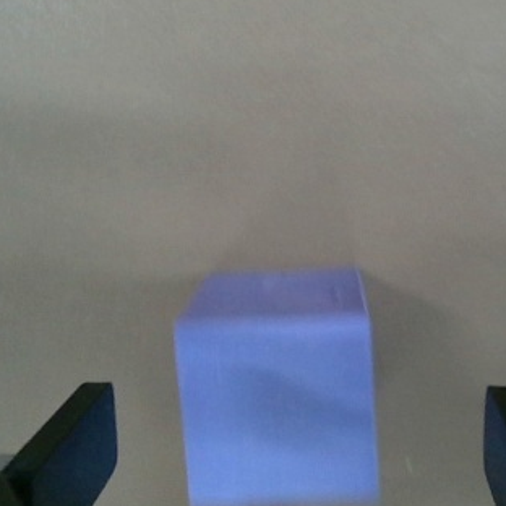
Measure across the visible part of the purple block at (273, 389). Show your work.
Real size ≈ 5.9 cm
Opposite edges: (181, 395), (372, 384)
Size in pixels = √((372 - 181)² + (395 - 384)²) = 191 px
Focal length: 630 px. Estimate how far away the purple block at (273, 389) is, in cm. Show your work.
Depth = focal length · real size / size in pixels = 630 · 5.9 / 191 = 19.5 cm
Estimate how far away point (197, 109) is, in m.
0.239
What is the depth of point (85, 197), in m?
0.242
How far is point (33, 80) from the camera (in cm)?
23.6
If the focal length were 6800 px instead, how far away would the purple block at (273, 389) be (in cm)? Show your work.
Depth = focal length · real size / size in pixels = 6800 · 5.9 / 191 = 210.1 cm
